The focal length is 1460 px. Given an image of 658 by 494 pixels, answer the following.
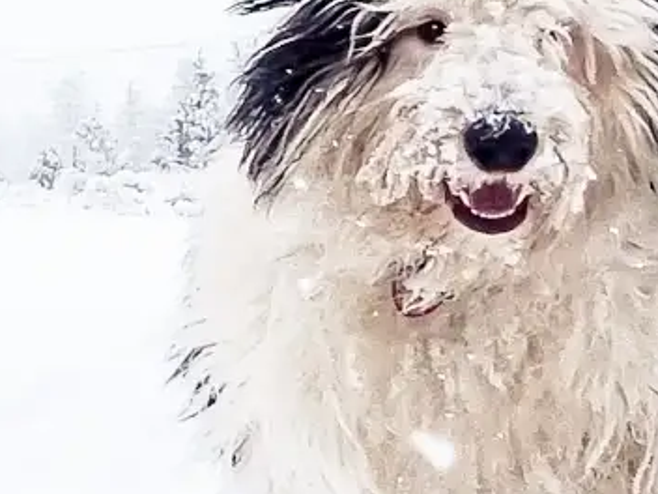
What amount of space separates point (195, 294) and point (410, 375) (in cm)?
45

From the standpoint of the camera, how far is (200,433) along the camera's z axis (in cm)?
237

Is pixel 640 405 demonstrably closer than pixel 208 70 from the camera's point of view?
Yes

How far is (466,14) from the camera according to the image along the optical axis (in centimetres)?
198

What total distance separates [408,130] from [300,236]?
22 cm

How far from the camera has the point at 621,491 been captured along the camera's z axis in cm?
200

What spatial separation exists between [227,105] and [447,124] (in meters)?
0.55

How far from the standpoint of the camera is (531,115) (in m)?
1.82

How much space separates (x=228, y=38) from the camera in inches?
99.8

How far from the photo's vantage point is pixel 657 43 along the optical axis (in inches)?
79.3

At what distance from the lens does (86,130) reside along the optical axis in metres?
22.1

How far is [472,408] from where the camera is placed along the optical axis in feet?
6.40

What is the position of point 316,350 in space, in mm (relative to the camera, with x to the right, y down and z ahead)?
(-16, 139, 1968)

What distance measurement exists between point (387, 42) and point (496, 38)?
17 cm

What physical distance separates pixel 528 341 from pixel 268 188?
0.42m

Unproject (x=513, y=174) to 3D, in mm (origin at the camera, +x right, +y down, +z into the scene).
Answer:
(232, -91, 1837)

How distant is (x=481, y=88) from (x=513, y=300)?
1.01 ft

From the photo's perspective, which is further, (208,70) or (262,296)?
(208,70)

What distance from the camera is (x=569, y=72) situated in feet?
6.58

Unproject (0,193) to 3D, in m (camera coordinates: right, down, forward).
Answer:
(-3.44, -0.56, 15.96)
